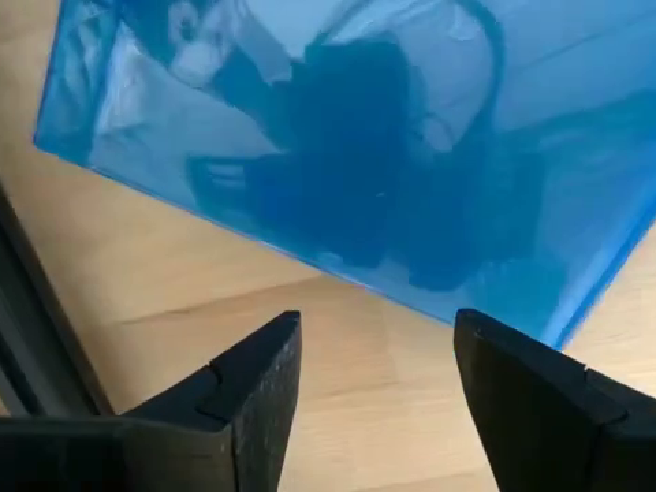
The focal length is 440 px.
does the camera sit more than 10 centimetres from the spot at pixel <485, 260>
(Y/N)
Y.

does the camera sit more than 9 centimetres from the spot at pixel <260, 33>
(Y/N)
Y.

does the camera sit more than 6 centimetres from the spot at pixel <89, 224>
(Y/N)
Y.

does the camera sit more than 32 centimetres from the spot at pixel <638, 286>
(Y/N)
N.

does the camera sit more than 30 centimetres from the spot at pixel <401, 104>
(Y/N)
N.

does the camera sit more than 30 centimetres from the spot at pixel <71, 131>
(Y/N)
N.

